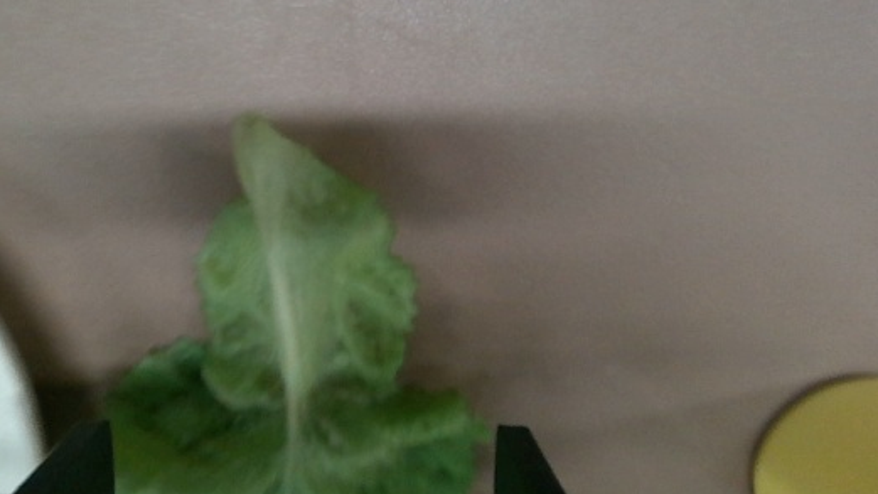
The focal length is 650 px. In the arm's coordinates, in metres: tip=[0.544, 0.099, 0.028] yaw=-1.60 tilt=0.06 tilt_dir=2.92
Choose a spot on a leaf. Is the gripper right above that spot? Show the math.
Leaf: pixel (299, 439)
Where the gripper would land: (312, 420)
Gap right in the picture: about -0.004 m
Gap up in the picture: about -0.005 m
Picture right, in the arm's axes = (cos(yaw), sin(yaw)) = (cos(-1.60), sin(-1.60)) = (-0.029, -1.000)
Picture up, in the arm's axes = (-sin(yaw), cos(yaw)) = (1.000, -0.029)
Move = gap right * picture right + gap up * picture up = -0.004 * (-0.029, -1.000) + (-0.005) * (1.000, -0.029) = (-0.005, 0.004) m
Target = tip + move = (0.544, 0.099) + (-0.005, 0.004) = (0.539, 0.103) m
Distance to move = sqrt((-0.005)^2 + 0.004^2) = 0.006 m
Lined up (within 0.02 m)? 0.006 < 0.02, so yes
